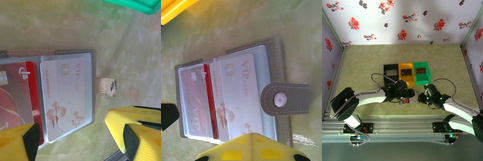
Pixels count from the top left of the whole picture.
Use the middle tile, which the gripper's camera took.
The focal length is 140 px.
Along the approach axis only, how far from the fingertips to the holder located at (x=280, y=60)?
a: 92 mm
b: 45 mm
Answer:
b: 45 mm
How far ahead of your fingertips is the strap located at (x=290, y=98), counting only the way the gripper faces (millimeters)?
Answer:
14 mm
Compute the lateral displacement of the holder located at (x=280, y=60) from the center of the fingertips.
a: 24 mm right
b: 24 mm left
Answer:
a: 24 mm right
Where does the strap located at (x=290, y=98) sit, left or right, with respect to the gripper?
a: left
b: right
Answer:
b: right
